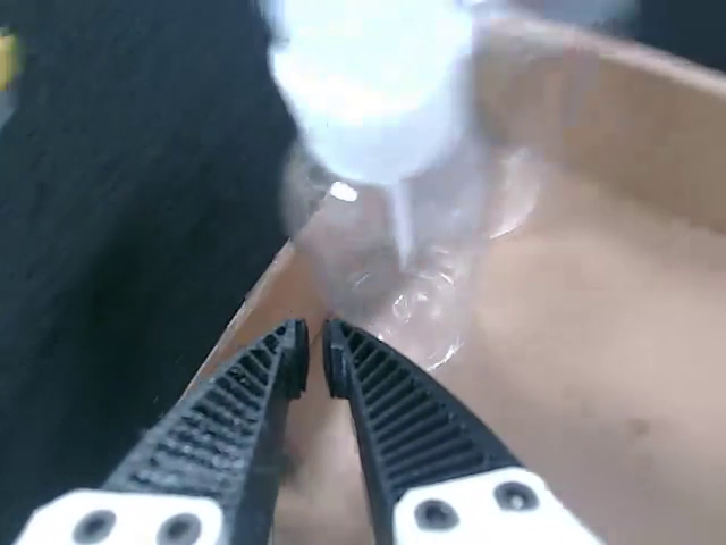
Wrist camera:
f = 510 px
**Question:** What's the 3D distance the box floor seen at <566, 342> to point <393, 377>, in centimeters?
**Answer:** Roughly 8.5 cm in a straight line.

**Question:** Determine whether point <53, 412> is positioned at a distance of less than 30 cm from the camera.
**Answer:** yes

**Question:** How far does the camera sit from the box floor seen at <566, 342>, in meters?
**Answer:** The box floor seen at <566, 342> sits about 0.167 m away.

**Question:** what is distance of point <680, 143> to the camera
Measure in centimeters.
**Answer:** Somewhere near 15.1 cm.

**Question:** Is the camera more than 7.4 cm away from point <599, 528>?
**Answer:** yes

